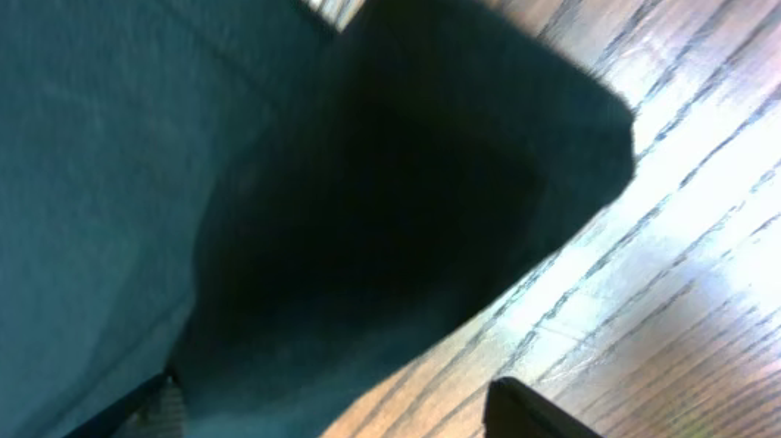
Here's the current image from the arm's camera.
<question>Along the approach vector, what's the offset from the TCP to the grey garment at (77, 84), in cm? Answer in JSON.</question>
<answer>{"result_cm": 4.0}</answer>
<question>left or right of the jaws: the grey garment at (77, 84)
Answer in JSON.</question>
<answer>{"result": "left"}</answer>
